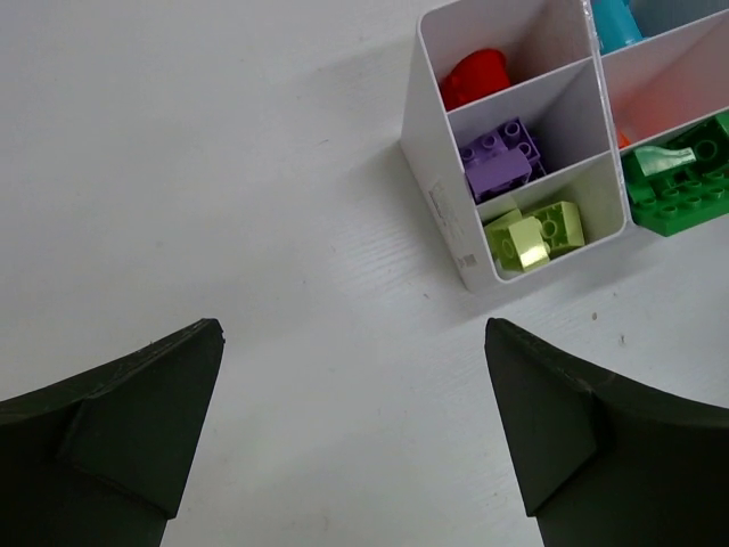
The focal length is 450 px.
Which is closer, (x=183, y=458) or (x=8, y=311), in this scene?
(x=183, y=458)

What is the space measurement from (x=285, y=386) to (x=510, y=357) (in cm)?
23.3

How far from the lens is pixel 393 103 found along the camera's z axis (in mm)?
365

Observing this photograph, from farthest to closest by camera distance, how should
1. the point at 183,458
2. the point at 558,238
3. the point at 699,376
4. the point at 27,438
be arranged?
the point at 699,376 > the point at 558,238 > the point at 183,458 > the point at 27,438

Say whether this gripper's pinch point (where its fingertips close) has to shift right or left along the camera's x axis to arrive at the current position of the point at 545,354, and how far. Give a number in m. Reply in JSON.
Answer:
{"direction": "right", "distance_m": 0.048}

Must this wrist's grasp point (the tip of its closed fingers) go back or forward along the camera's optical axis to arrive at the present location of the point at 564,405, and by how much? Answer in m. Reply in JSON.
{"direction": "back", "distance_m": 0.059}

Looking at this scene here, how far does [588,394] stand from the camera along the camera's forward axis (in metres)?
0.082

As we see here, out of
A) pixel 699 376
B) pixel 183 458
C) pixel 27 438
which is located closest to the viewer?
pixel 27 438

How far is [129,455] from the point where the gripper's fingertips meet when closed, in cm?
7.4

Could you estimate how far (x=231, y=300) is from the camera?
0.334 metres

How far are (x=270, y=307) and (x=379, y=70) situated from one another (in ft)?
0.704

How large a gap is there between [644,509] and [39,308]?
38.8 cm

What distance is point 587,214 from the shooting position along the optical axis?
1.021 feet

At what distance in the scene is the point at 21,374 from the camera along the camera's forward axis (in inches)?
12.62

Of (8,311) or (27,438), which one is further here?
(8,311)

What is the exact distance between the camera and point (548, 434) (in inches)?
3.89

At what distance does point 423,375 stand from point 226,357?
14.6 cm

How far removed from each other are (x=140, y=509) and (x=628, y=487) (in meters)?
0.098

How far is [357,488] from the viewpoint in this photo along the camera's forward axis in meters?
0.317

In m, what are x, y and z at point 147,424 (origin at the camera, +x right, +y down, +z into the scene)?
(-0.051, 0.033, 0.102)

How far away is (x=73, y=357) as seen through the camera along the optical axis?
0.324m

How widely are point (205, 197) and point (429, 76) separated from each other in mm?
198

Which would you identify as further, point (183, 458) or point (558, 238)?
point (558, 238)

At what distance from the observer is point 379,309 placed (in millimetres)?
337

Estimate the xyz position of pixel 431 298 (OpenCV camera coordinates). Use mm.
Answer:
(48, 14, 340)

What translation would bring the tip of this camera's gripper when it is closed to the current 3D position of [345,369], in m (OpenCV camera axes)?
(-0.011, 0.050, 0.180)

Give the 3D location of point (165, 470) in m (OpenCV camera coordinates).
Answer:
(-0.051, 0.048, 0.111)
